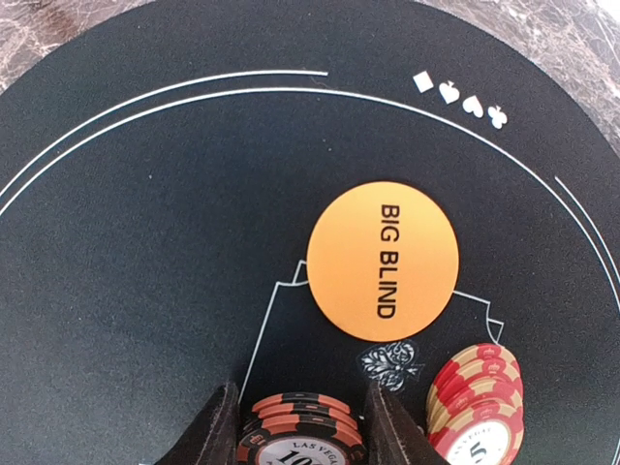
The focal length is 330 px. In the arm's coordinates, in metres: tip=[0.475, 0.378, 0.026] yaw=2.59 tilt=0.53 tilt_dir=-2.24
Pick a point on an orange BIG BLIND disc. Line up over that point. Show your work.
Orange BIG BLIND disc: pixel (383, 260)
Going straight down, the gripper lands at: (302, 401)
Gap right in the image: about 0.026 m
Gap up in the image: about 0.044 m
Image right, in the arm's axes = (cos(yaw), sin(yaw)) = (cos(2.59), sin(2.59)) = (-0.852, 0.524)
Image up, in the arm's axes = (-sin(yaw), cos(yaw)) = (-0.524, -0.852)
Move = gap right * image right + gap up * image up = 0.026 * (-0.852, 0.524) + 0.044 * (-0.524, -0.852) = (-0.045, -0.024) m
New position = tip + move = (0.475, 0.378) + (-0.045, -0.024) = (0.430, 0.354) m
Length of the move = sqrt((-0.045)^2 + (-0.024)^2) = 0.051 m
Lined up before moving (within 0.02 m)? 0.051 >= 0.02, so no
